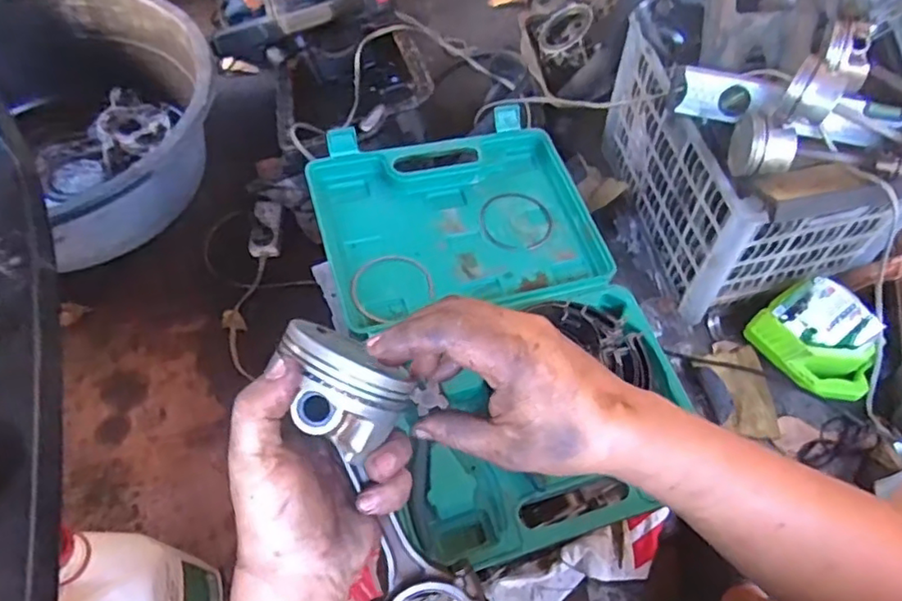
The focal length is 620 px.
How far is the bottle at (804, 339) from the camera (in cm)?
87.3
